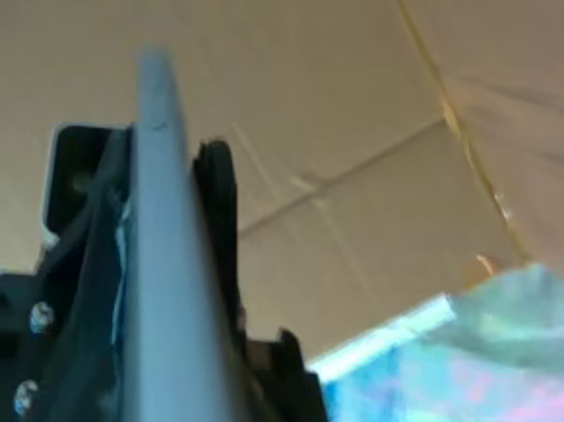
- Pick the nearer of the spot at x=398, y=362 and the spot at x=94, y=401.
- The spot at x=94, y=401
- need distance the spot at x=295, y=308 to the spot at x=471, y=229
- 0.232 m
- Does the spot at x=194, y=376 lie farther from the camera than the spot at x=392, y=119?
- Nope
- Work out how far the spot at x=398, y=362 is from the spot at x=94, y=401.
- 0.846 m
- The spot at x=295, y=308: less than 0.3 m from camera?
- Nope
